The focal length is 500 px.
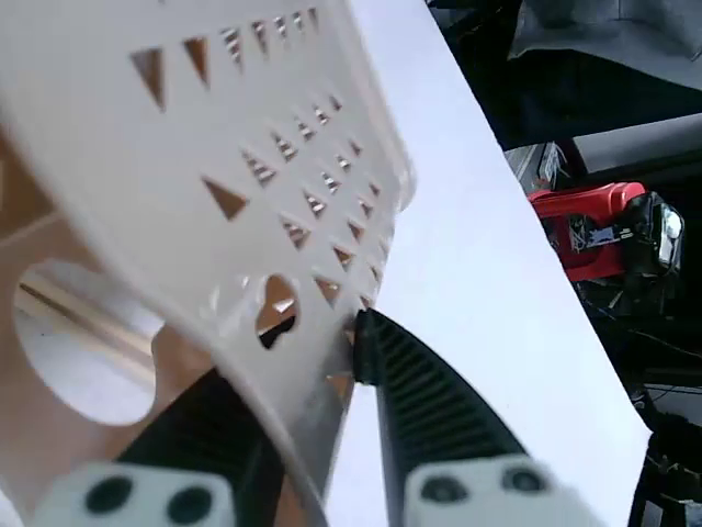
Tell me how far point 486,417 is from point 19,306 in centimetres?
15.9

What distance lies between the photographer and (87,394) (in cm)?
18.1

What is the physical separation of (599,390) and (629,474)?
0.099 meters

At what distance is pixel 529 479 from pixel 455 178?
0.988 feet

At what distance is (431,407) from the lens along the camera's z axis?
95 mm

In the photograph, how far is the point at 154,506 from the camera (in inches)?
2.80

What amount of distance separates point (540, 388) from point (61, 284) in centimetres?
35.2

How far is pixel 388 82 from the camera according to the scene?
0.313 metres

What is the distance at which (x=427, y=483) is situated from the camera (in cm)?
7.6

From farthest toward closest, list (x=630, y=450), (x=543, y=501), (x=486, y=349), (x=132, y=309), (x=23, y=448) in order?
(x=630, y=450)
(x=486, y=349)
(x=132, y=309)
(x=23, y=448)
(x=543, y=501)

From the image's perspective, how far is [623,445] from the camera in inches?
19.34

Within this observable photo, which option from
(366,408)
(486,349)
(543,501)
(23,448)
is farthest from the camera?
(486,349)

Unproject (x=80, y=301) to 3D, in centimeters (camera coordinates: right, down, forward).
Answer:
(-9.7, 1.7, 18.4)

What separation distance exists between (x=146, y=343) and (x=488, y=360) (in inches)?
9.77

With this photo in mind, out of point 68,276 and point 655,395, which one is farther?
point 655,395

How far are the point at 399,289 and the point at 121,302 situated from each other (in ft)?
0.550

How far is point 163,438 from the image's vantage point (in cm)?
8.8

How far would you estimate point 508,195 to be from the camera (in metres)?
0.404

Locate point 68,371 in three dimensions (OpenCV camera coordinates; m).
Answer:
(-0.099, 0.041, 0.178)

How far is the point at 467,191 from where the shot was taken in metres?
0.367

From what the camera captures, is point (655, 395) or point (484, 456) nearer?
point (484, 456)

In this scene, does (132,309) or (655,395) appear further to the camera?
(655,395)

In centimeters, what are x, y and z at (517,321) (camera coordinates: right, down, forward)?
(13.5, 5.1, 39.1)
